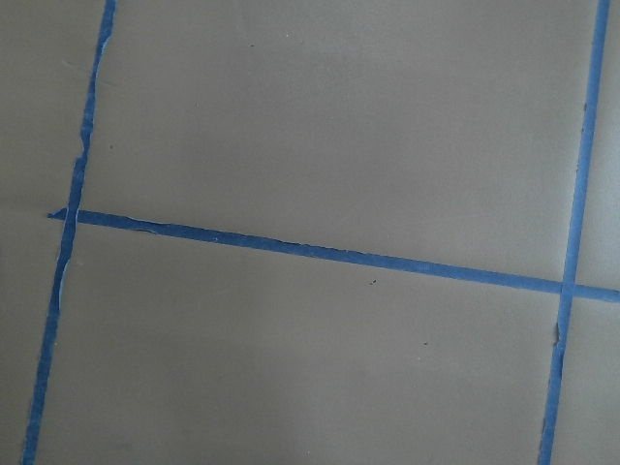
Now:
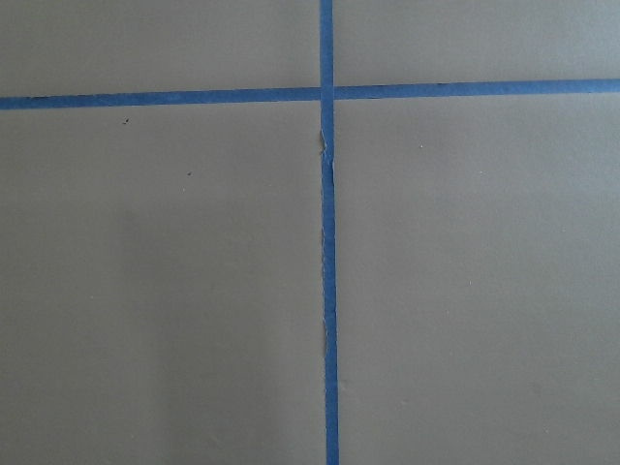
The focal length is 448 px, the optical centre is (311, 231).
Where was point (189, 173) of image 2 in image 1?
[426, 344]
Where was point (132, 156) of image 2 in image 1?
[373, 317]
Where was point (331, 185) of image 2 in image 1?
[559, 377]
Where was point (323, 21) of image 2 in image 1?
[573, 222]
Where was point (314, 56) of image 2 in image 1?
[561, 252]
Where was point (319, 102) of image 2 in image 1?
[559, 296]
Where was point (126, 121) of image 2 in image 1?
[373, 282]
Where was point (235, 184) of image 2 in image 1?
[469, 361]
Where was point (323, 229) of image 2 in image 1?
[545, 418]
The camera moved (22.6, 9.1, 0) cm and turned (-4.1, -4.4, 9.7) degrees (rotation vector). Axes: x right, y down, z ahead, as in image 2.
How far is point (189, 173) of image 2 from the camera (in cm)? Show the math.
Match in image 1: (426, 344)
Lens distortion: small
Without the rotation = (426, 344) rotated by (4.1, 4.4, -9.7) degrees = (477, 289)
Disparity in x = 477 - 189 = 288 px
Pixels from centre = 477 - 311 = 166 px
Depth = (focal length × move right - pixels from centre × move ahead) / disparity = (448 × 22.6 - 166 × 0) / 288 = (10124.8 - 0) / 288 = 10124.8 / 288 = 35.2 cm
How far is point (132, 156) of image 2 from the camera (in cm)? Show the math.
Match in image 1: (373, 317)
Lens distortion: small
Without the rotation = (373, 317) rotated by (4.1, 4.4, -9.7) degrees = (419, 271)
Disparity in x = 419 - 132 = 287 px
Pixels from centre = 419 - 311 = 108 px
Depth = (focal length × move right - pixels from centre × move ahead) / disparity = (448 × 22.6 - 108 × 0) / 287 = (10124.8 - 0) / 287 = 10124.8 / 287 = 35.3 cm
